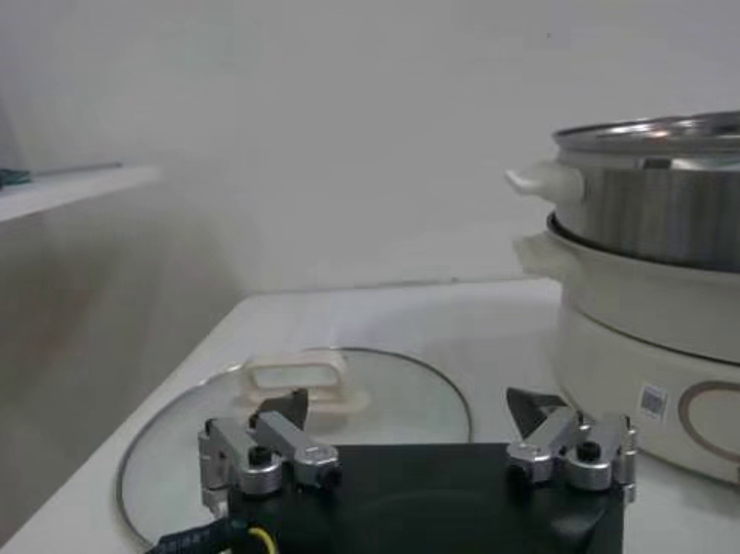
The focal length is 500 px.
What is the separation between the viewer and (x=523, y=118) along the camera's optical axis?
65.7 centimetres

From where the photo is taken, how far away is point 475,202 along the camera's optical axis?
69.7 centimetres

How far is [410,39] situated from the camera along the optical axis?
0.644 meters

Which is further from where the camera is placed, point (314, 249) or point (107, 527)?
point (314, 249)

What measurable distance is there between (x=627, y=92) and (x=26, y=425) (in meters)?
1.107

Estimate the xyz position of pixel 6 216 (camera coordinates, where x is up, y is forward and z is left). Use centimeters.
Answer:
(4.6, 37.9, 27.5)

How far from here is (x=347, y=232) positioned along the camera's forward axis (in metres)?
0.729

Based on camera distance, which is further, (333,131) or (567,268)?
(333,131)

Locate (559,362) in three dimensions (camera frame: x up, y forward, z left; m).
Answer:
(-0.074, 0.423, -0.165)

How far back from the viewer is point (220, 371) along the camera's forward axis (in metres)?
0.533

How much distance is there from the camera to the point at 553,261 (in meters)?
0.366

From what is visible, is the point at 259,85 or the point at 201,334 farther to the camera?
the point at 201,334

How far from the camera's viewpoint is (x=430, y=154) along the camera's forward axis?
685 millimetres

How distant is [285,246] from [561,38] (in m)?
0.467

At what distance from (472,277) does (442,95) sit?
259 mm

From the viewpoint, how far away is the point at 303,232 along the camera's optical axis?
736mm

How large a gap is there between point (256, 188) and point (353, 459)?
2.001 ft

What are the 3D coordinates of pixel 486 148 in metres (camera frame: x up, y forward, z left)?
(0.176, 0.674, -0.159)

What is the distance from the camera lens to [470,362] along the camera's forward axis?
0.502 meters

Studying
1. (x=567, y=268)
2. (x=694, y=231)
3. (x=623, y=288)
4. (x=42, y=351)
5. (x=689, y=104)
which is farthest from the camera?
(x=42, y=351)

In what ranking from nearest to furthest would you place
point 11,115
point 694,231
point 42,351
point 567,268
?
point 694,231
point 567,268
point 11,115
point 42,351

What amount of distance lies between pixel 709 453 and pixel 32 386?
0.982 meters

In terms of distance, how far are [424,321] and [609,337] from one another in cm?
28.9
